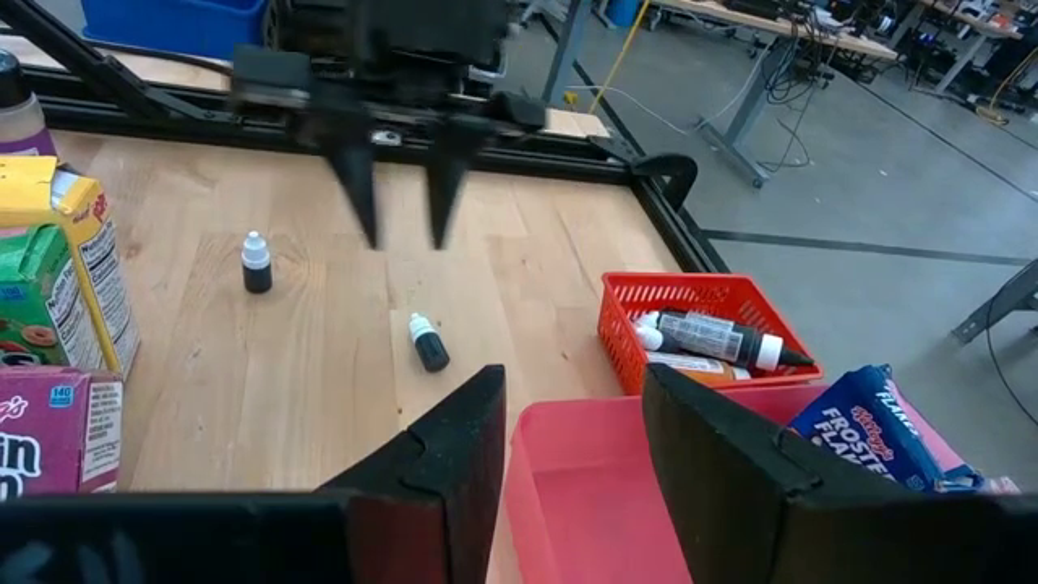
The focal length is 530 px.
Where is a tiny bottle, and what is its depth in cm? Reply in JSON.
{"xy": [257, 274], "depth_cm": 37.2}
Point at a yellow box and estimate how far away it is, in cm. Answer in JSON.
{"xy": [49, 197], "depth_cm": 23.1}
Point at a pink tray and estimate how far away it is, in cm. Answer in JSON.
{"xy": [592, 532], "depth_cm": 31.8}
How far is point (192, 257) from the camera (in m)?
0.392
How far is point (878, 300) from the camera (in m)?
2.256
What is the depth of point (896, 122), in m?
4.378
